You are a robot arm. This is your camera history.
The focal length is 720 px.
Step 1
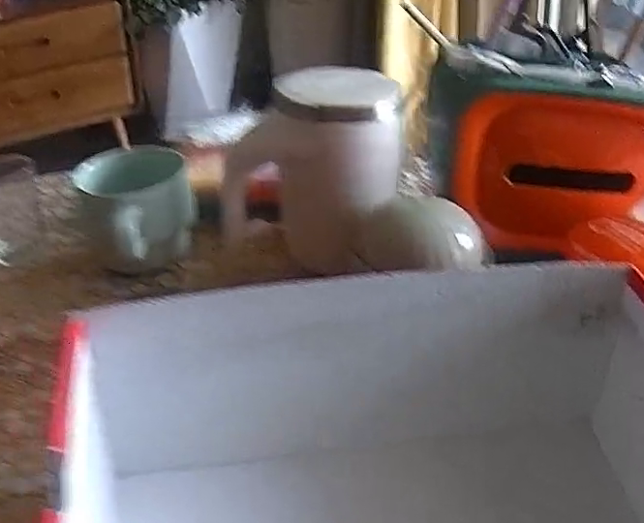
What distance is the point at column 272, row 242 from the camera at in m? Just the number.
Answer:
0.564
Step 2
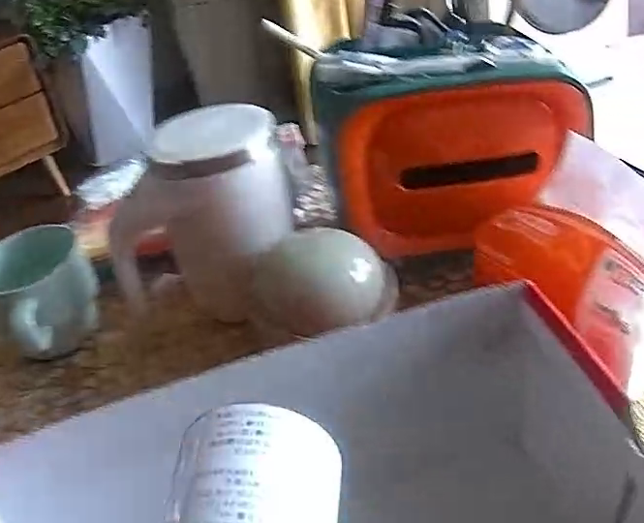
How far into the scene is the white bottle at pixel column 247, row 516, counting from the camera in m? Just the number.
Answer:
0.122
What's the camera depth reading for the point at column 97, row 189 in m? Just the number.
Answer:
0.599
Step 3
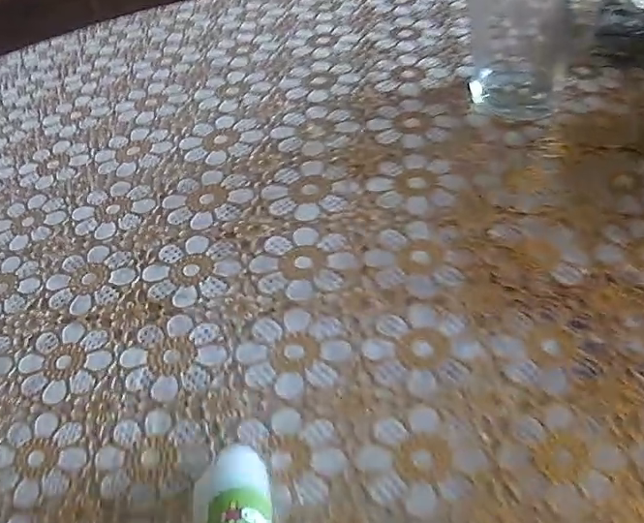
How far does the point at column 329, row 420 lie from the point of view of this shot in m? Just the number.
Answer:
0.247
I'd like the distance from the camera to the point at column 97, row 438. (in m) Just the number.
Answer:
0.255
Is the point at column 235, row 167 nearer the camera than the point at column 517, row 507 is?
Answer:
no
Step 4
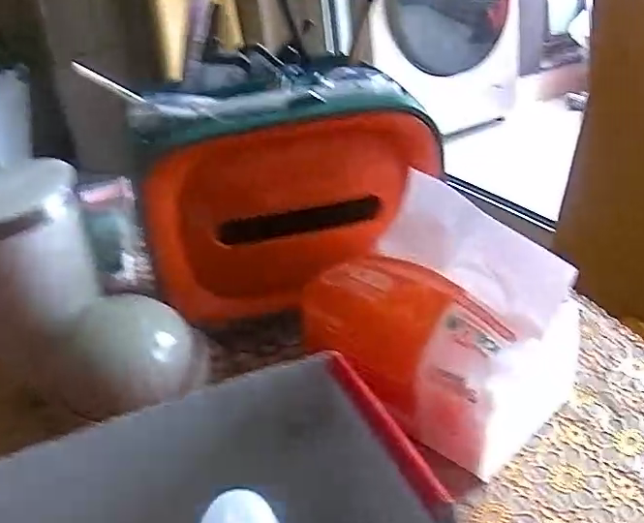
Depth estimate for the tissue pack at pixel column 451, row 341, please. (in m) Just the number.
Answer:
0.332
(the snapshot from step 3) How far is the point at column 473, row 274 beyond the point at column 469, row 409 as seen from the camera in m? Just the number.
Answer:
0.040
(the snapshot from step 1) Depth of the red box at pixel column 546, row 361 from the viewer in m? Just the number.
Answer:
0.362
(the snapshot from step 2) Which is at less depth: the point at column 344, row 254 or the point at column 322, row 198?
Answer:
point at column 344, row 254
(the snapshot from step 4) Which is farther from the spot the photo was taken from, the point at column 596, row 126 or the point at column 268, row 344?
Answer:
point at column 596, row 126
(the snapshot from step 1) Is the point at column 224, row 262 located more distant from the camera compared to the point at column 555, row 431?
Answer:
yes
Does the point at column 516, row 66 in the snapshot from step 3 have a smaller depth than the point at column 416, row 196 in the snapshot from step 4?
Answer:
yes
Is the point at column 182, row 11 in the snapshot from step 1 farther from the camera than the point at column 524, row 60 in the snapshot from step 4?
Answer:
no
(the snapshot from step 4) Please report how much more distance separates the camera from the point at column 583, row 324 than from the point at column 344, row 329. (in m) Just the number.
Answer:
0.073
